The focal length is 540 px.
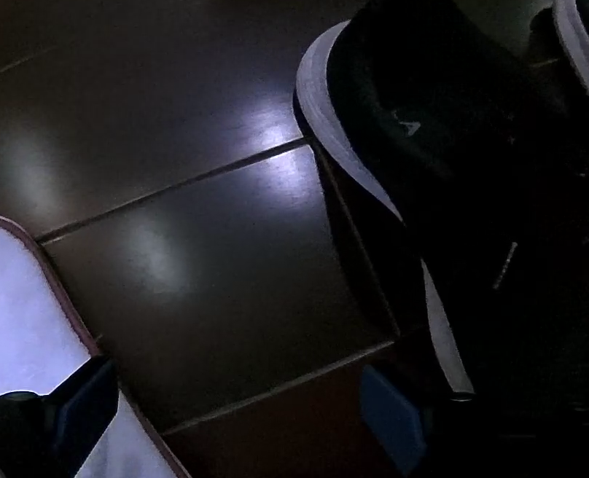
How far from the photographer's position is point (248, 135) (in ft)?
0.983

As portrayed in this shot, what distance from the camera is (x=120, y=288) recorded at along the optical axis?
0.274 metres

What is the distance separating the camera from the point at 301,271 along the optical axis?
0.286 metres

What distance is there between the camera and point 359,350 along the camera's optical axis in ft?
0.909

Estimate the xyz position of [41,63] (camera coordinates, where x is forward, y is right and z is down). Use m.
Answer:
(0.299, -0.154, -0.110)

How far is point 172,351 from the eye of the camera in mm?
270

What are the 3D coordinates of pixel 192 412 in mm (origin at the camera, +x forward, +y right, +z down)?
(263, -51, 88)

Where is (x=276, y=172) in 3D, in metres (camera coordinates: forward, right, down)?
(0.295, -0.009, -0.036)

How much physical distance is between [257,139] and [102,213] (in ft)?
0.311

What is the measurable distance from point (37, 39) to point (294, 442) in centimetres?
28.6

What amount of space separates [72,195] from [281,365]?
14.6 cm

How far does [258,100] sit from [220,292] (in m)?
0.111

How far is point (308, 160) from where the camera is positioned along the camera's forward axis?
0.297 m

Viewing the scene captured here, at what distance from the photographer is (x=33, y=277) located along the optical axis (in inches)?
9.91

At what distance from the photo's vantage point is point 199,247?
0.283 metres

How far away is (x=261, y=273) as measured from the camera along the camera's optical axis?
284mm

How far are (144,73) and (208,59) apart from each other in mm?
39

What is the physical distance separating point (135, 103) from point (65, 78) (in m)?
0.050
